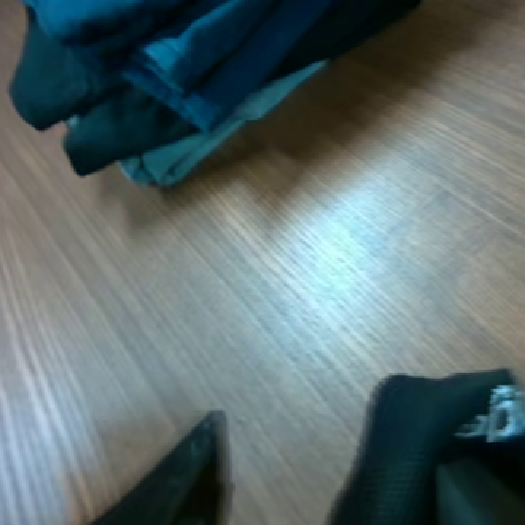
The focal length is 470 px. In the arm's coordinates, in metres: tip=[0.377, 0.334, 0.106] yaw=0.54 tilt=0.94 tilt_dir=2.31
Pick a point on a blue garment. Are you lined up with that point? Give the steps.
Blue garment: at (164, 165)
Spot straight below the gripper: (400, 472)
Gap right in the picture ~ -0.132 m
Gap up in the picture ~ 0.174 m
Picture right, in the arm's axes = (cos(yaw), sin(yaw)) = (cos(0.54), sin(0.54)) = (0.858, 0.514)
Picture up, in the arm's axes = (-sin(yaw), cos(yaw)) = (-0.514, 0.858)
Move = gap right * picture right + gap up * picture up = -0.132 * (0.858, 0.514) + 0.174 * (-0.514, 0.858) = (-0.203, 0.081) m
Goal = tip + move = (0.377, 0.334) + (-0.203, 0.081) = (0.174, 0.415) m
Distance to move = sqrt((-0.203)**2 + 0.081**2) = 0.219 m
Lined up (within 0.02 m)? 0.219 >= 0.02, so no
